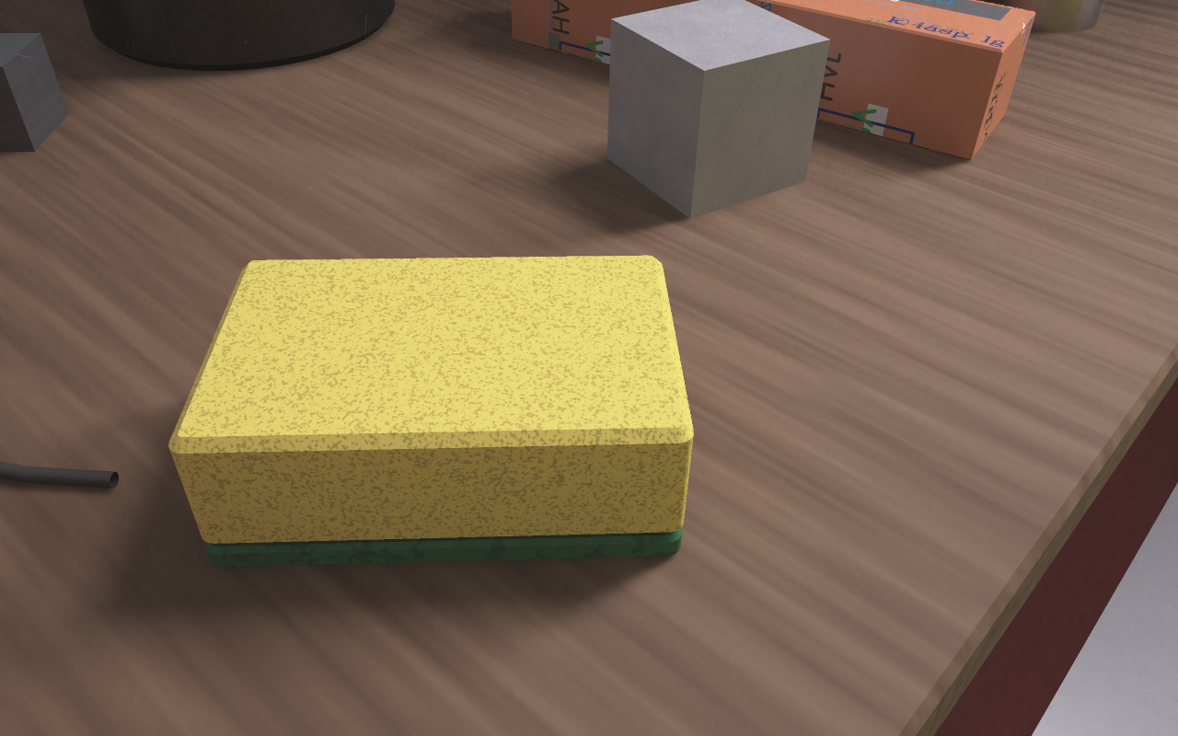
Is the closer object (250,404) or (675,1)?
(250,404)

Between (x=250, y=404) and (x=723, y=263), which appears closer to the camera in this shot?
(x=250, y=404)

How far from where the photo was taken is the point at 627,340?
18.9 cm

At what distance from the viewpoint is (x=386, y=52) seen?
1.280 feet

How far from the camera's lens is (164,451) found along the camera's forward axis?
0.211m

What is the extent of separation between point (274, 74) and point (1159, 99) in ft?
1.112

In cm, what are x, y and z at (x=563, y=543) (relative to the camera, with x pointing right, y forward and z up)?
(-0.5, 18.6, -3.4)

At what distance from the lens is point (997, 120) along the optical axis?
0.340m

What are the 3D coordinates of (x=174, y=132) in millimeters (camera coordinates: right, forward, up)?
(-144, 332, 82)

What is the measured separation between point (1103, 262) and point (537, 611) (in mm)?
200

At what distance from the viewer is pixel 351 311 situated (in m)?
0.195

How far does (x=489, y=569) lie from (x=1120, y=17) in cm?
41.0

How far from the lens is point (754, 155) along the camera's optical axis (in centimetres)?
29.1

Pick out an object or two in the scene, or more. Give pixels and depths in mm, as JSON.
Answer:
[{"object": "sponge", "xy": [439, 413], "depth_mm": 172}]

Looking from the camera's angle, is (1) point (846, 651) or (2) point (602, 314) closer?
(1) point (846, 651)

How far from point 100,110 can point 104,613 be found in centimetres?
23.2

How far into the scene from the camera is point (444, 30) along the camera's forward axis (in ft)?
1.346

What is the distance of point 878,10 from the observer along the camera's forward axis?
1.068 feet
